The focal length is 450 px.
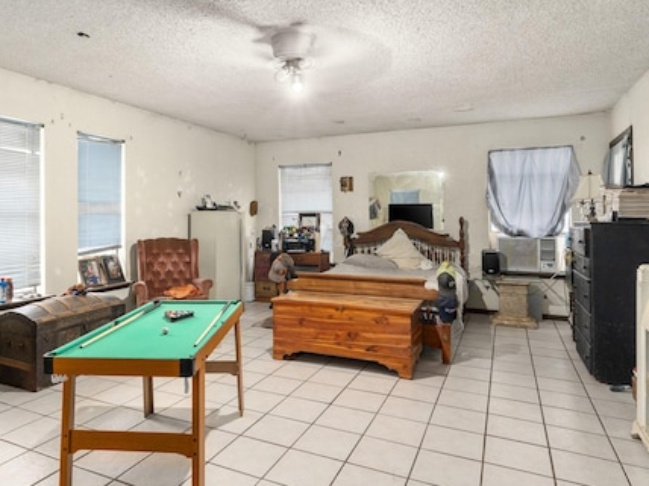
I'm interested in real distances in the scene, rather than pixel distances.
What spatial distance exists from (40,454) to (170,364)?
1.39 metres

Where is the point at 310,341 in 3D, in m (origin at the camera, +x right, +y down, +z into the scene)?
(-0.16, 1.01, 4.59)

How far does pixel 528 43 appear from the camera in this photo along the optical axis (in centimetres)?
405

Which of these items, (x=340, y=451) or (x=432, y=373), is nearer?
(x=340, y=451)

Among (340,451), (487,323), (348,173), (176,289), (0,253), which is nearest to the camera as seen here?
(340,451)

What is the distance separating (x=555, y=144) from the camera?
6.95 metres

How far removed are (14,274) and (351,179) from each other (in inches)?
209

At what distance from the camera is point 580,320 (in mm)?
4806

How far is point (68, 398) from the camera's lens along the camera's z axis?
219cm

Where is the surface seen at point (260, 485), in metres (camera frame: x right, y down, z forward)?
(-0.35, 1.33, 2.40)

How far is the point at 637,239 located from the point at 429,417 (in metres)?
2.32

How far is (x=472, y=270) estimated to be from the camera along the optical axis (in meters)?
7.32

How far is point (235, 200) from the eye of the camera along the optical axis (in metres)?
7.96

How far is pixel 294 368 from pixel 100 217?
303 centimetres

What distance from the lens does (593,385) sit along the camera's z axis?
4111 mm

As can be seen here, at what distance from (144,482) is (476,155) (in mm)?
6509

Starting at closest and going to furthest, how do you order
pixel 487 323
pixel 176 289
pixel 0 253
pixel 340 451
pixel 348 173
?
pixel 340 451
pixel 0 253
pixel 176 289
pixel 487 323
pixel 348 173

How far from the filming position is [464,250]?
7.29 metres

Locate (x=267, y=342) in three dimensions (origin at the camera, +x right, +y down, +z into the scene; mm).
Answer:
(-694, 1208, 5374)

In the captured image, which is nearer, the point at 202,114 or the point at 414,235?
the point at 202,114

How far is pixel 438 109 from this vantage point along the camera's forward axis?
6.33 meters

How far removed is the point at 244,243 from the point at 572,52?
4.92 metres
